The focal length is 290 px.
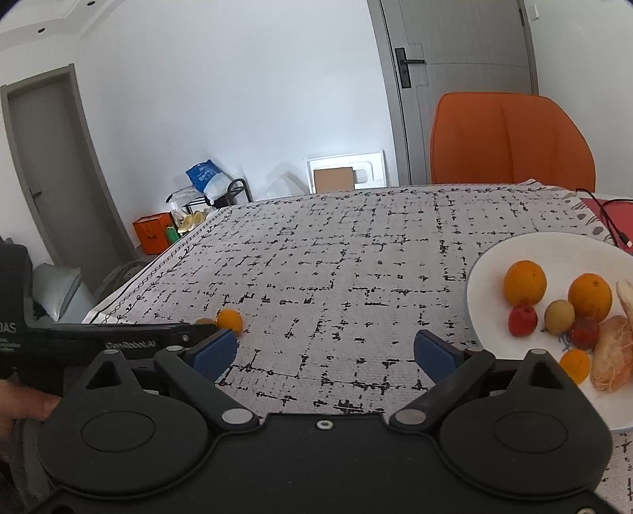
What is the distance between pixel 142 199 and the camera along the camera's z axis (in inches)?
89.97

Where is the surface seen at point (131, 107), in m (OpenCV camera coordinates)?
(-1.587, -1.260, 1.784)

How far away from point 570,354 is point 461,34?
168.8 centimetres

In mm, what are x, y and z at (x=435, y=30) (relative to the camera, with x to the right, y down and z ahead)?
(583, -1228, 1128)

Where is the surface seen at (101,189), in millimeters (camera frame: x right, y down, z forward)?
(-2066, -669, 2085)

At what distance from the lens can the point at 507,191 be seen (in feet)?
1.317

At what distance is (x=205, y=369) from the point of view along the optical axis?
94mm

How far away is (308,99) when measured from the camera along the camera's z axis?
154.9 centimetres

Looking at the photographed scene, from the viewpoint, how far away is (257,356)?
236mm

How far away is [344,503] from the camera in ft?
0.114

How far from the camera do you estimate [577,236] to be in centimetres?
20.9

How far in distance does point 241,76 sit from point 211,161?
65.3cm

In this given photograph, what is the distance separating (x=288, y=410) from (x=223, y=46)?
203.7 centimetres

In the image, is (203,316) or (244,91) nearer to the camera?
(203,316)

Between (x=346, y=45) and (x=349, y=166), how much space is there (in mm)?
736

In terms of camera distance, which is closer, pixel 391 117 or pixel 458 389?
pixel 458 389

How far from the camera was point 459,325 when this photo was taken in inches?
8.47

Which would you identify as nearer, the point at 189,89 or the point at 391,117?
the point at 391,117

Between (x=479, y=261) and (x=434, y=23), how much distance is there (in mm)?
1609

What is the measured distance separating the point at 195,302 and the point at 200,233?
0.756 feet

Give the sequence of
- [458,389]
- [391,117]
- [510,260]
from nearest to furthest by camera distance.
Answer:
[458,389], [510,260], [391,117]

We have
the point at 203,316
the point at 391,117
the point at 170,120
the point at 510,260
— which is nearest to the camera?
the point at 510,260

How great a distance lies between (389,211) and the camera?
16.28 inches
